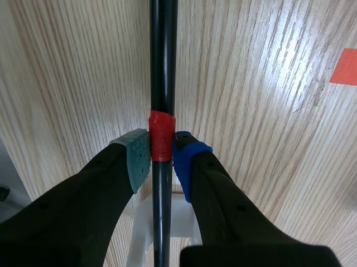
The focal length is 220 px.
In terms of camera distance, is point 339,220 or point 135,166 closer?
point 135,166

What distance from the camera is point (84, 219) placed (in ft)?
0.22

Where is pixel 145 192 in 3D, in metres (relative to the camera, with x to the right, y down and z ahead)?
(-0.029, 0.047, 0.169)

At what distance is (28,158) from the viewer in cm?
15.0

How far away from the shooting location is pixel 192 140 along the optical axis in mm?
101

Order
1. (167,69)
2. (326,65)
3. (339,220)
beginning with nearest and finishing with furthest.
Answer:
(167,69) → (326,65) → (339,220)

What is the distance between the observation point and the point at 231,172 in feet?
0.52

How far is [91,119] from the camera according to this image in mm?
134

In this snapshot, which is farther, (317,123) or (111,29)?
(317,123)

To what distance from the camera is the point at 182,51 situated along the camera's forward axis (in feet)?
0.37

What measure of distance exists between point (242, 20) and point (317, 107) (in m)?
0.07

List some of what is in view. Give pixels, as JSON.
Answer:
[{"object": "red band", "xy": [162, 135]}]

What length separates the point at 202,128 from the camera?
0.14 m

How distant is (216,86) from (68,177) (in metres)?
0.12

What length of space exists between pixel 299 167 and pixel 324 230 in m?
0.09

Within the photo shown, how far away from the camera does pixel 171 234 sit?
6.28 inches

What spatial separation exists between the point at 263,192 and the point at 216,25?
12.7cm

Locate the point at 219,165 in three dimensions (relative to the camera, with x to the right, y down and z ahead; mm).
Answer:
(15, 13, 86)
